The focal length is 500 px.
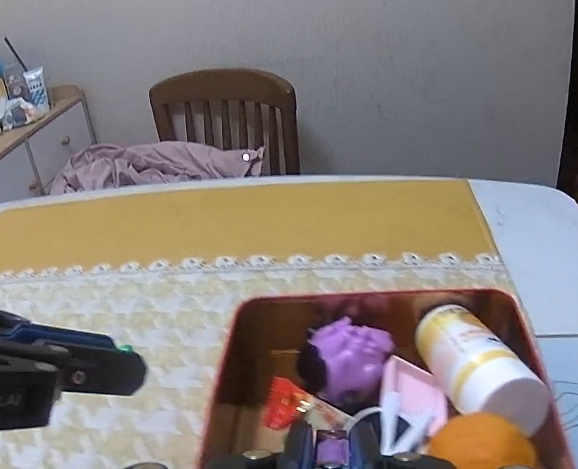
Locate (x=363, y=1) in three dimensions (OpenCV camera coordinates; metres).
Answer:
(0.164, -0.565, 1.108)

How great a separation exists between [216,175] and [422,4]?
2.067 ft

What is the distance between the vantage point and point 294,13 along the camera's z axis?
3.751ft

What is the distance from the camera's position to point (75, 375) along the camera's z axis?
0.539ft

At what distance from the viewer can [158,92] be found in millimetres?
1244

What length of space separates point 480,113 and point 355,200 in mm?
817

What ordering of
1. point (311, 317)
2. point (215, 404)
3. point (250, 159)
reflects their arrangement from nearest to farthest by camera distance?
1. point (215, 404)
2. point (311, 317)
3. point (250, 159)

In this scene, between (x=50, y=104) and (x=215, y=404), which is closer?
(x=215, y=404)

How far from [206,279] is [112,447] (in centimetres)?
19.2

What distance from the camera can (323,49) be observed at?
118.2 cm

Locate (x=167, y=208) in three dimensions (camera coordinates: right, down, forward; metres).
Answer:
(-0.148, -0.035, 0.606)

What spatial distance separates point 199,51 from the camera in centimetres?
121.2

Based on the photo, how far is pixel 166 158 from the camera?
114.5 centimetres

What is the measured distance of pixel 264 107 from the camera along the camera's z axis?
1.158 metres

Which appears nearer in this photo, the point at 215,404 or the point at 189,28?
the point at 215,404

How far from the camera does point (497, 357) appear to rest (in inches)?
9.47

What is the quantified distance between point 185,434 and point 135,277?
0.211 meters

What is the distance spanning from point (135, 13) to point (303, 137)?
55.5 cm

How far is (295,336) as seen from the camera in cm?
34.2

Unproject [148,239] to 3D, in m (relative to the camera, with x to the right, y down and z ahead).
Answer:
(-0.155, 0.002, 0.544)

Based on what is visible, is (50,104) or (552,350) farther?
(50,104)

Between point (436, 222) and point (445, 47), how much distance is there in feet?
2.655

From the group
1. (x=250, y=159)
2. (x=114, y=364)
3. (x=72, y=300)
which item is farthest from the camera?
(x=250, y=159)
